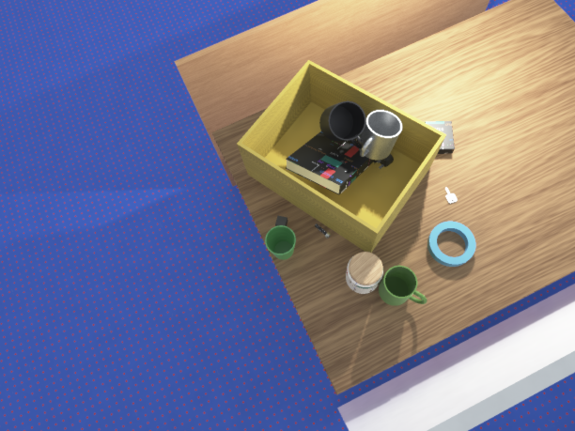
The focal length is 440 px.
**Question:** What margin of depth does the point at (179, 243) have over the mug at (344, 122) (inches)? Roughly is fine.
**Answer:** About 32 inches

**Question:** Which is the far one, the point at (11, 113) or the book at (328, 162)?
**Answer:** The point at (11, 113)

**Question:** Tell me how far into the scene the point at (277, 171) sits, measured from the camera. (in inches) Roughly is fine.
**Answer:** About 41 inches

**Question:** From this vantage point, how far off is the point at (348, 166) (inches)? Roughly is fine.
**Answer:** About 42 inches

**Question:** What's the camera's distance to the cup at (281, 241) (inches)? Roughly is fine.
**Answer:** About 45 inches

